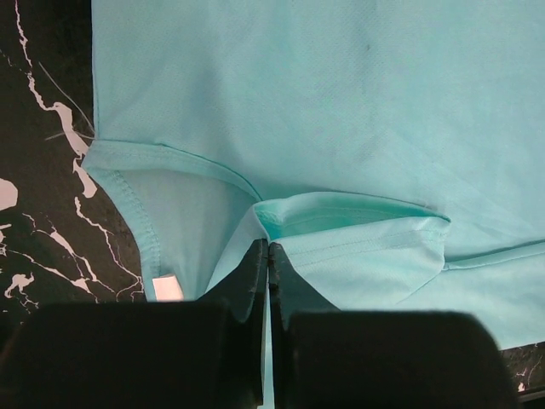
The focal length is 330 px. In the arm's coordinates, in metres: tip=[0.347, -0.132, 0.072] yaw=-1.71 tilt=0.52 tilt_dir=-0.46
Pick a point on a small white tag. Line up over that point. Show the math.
Small white tag: at (167, 287)
Going straight down, the gripper lands at: (255, 209)
Error right in the picture ≈ -0.056 m
Error up in the picture ≈ -0.054 m
Picture right, in the arm's axes = (cos(yaw), sin(yaw)) = (cos(-1.71), sin(-1.71)) = (-0.139, -0.990)
Picture up, in the arm's axes = (-sin(yaw), cos(yaw)) = (0.990, -0.139)
Move = error right × picture right + error up × picture up = -0.056 × (-0.139, -0.990) + (-0.054) × (0.990, -0.139) = (-0.046, 0.063) m
Goal = tip + move = (0.347, -0.132) + (-0.046, 0.063) = (0.301, -0.069) m
Length of the move = √((-0.046)² + 0.063²) = 0.078 m
Lined up before moving (within 0.02 m)? 0.078 ≥ 0.02, so no
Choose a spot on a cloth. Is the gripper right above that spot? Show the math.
Cloth: at (362, 134)
Going straight down, the gripper lands at: (255, 209)
Error right in the picture ≈ 0.065 m
Error up in the picture ≈ 0.041 m
Picture right, in the arm's axes = (cos(yaw), sin(yaw)) = (cos(-1.71), sin(-1.71)) = (-0.139, -0.990)
Picture up, in the arm's axes = (-sin(yaw), cos(yaw)) = (0.990, -0.139)
Move = error right × picture right + error up × picture up = 0.065 × (-0.139, -0.990) + 0.041 × (0.990, -0.139) = (0.032, -0.070) m
Goal = tip + move = (0.347, -0.132) + (0.032, -0.070) = (0.379, -0.202) m
Length of the move = √(0.032² + (-0.070)²) = 0.077 m
Lined up (within 0.02 m)? 0.077 ≥ 0.02, so no
